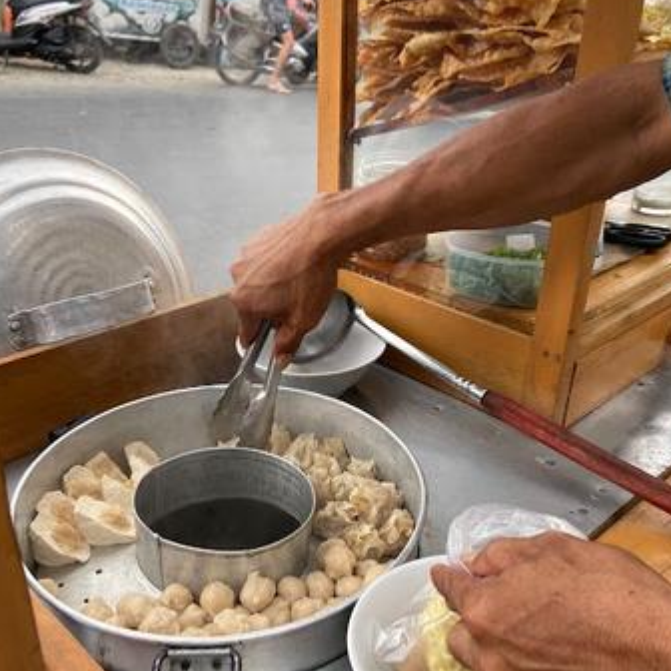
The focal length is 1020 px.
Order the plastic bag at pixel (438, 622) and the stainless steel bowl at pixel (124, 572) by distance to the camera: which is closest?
Closer: the plastic bag

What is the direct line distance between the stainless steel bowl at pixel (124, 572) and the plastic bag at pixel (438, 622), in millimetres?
About 323 mm, straight-line.

